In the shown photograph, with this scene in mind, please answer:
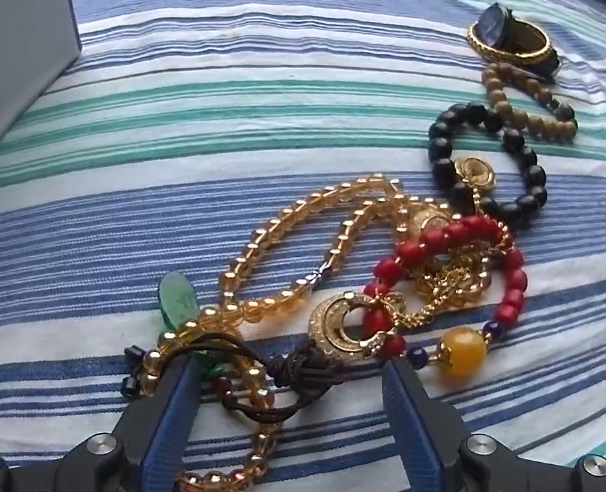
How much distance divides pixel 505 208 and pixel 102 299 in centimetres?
16.7

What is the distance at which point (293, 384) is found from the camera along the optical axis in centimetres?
11.8

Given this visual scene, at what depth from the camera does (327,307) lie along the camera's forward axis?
5.13 inches

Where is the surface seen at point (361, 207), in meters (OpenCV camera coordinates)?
(0.023, -0.015, 0.158)

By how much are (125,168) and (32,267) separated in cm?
5.6

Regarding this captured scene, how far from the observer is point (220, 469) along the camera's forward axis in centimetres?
10.7

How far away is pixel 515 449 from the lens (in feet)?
0.397

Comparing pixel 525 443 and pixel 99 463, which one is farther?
pixel 525 443

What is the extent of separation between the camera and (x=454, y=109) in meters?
0.195

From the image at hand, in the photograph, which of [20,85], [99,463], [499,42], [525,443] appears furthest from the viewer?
[499,42]

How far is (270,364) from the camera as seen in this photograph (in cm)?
12.1

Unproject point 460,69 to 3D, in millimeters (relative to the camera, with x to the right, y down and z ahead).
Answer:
(103, -115, 235)

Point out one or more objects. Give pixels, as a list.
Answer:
- amber bead necklace (292, 246)

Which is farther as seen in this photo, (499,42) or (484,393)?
(499,42)

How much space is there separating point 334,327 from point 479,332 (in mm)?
50

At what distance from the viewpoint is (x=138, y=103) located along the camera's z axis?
0.177 meters

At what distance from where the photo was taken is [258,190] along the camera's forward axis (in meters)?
0.160

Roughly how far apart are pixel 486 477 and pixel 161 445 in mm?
68
